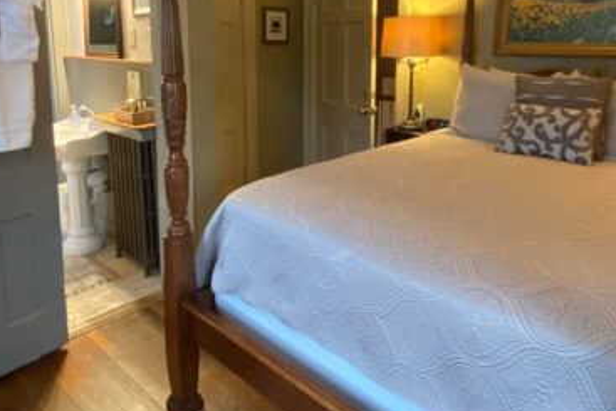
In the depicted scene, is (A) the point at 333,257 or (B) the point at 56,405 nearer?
(A) the point at 333,257

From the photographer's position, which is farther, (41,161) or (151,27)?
(151,27)

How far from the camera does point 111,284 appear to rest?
3.15 meters

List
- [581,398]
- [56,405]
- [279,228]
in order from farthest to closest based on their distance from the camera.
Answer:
[56,405] > [279,228] > [581,398]

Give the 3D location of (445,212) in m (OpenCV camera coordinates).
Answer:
(0.42, 0.01, 1.70)

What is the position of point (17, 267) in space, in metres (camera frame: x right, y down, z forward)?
(-1.19, 0.25, 2.27)

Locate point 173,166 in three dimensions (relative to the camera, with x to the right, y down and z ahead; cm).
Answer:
(-46, -14, 187)

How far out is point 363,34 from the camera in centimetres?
384

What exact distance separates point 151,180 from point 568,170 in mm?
2119

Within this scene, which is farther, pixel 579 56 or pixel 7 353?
pixel 579 56

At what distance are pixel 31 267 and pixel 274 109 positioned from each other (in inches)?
98.8

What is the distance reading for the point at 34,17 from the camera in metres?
2.06

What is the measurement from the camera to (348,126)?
164 inches

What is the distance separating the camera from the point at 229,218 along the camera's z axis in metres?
1.90

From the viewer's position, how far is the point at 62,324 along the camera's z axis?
2.50m

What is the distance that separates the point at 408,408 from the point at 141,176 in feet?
6.99

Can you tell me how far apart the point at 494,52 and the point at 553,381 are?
2.65 metres

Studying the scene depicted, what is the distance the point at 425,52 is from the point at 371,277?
2360 mm

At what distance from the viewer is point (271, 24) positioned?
13.8ft

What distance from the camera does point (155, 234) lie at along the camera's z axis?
320 centimetres

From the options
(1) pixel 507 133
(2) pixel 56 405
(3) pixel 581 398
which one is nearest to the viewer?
(3) pixel 581 398

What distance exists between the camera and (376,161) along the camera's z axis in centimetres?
233

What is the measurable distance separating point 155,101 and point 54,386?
1.53 metres
